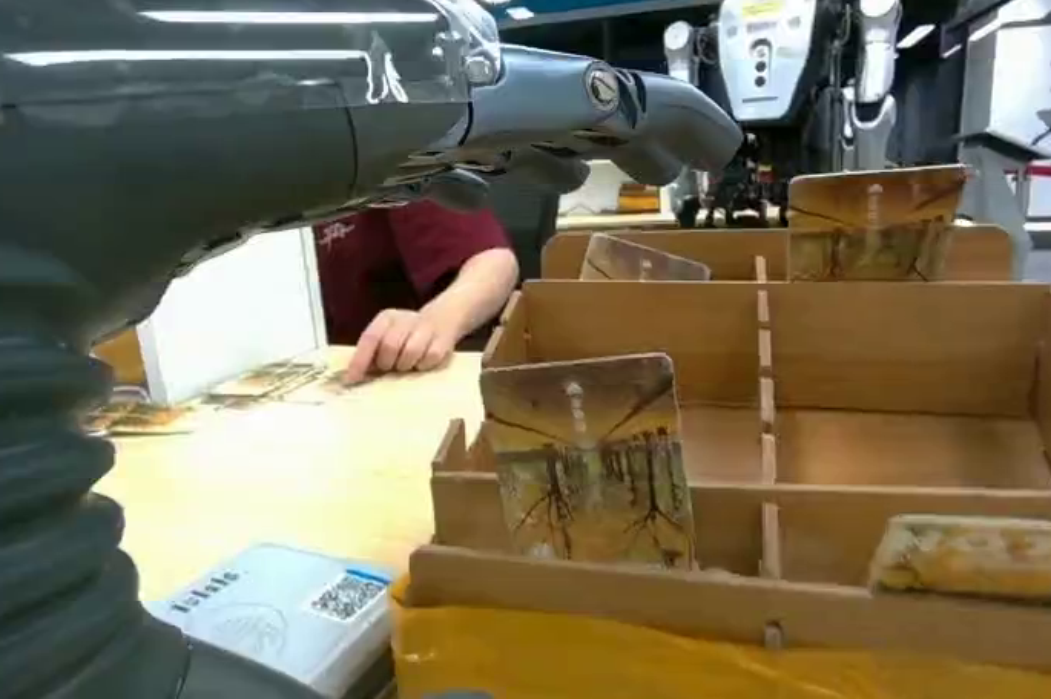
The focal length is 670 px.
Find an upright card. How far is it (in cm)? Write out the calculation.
Location: (589, 460)
Opposite edges: (499, 477), (681, 458)
Size in pixels = √((681 - 499)² + (477 - 458)²) = 183 px
True size ≈ 5.1 cm
Distance = focal length × true size / size in pixels = 670 × 5.1 / 183 = 18.7 cm
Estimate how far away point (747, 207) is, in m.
2.179
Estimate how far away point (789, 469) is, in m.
0.232
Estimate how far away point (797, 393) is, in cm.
25.7
